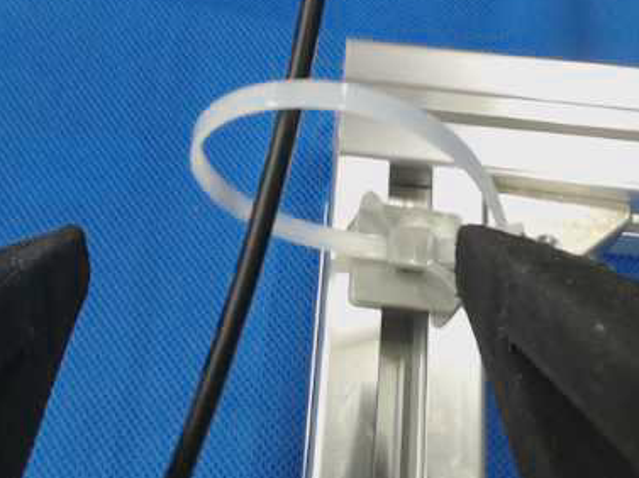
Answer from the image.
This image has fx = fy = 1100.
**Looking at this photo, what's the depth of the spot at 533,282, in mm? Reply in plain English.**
That's 124 millimetres.

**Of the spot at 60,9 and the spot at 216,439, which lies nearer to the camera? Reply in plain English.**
Closer: the spot at 216,439

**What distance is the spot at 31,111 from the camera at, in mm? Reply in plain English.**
Approximately 243 millimetres.

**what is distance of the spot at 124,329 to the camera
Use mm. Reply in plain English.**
Its depth is about 221 millimetres.

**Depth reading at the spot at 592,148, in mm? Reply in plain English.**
That's 215 millimetres.

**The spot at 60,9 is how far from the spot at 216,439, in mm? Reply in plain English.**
Roughly 110 millimetres in a straight line.

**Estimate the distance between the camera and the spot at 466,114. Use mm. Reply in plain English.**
It's 219 millimetres away.

